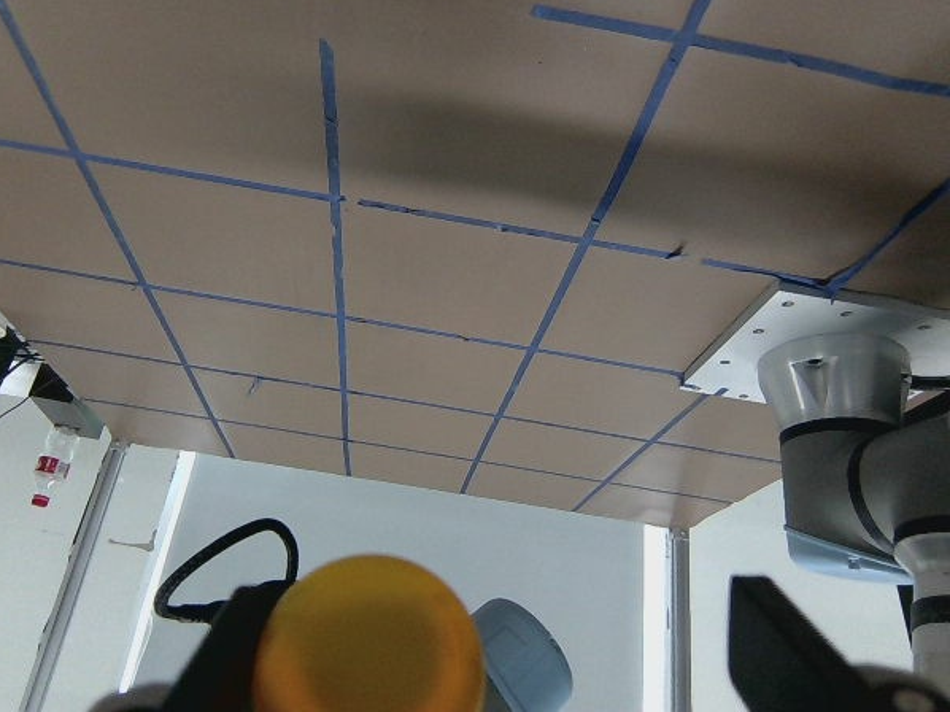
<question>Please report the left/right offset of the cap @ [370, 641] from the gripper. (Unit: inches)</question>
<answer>left by 1.0 in</answer>
